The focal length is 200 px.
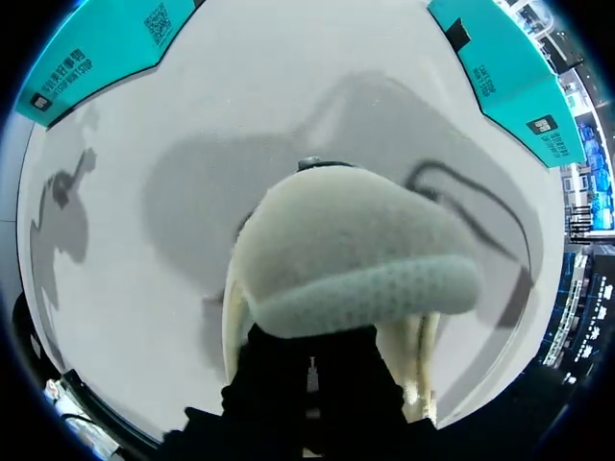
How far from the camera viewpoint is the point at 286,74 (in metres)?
0.141

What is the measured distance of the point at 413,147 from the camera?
0.153 meters

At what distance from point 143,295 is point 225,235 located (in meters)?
0.099

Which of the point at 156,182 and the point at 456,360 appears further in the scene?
the point at 456,360

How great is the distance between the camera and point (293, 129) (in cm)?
14.0

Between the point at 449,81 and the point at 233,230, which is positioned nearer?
the point at 233,230

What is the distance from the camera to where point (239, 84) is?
135 millimetres

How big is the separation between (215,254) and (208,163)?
66mm

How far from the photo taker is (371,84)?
0.150 m

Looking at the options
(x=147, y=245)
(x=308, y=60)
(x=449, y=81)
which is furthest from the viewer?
(x=449, y=81)

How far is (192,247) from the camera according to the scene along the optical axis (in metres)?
0.129

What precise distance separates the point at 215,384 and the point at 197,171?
187 mm

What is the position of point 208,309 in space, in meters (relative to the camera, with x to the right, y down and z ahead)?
(-0.078, 0.067, 0.129)

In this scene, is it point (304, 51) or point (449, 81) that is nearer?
point (304, 51)

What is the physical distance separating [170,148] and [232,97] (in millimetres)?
65

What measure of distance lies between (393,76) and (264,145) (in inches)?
5.82

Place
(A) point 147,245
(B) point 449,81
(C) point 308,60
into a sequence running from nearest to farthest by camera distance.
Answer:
(A) point 147,245 → (C) point 308,60 → (B) point 449,81

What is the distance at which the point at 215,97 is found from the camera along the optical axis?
133mm

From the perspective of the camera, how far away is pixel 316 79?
0.472 ft

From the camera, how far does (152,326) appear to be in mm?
121

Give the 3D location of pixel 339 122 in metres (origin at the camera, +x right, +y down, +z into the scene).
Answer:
(0.022, -0.077, 0.145)

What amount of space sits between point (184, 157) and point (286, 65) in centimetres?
11.7

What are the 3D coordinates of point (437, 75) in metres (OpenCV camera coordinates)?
(0.153, -0.177, 0.164)
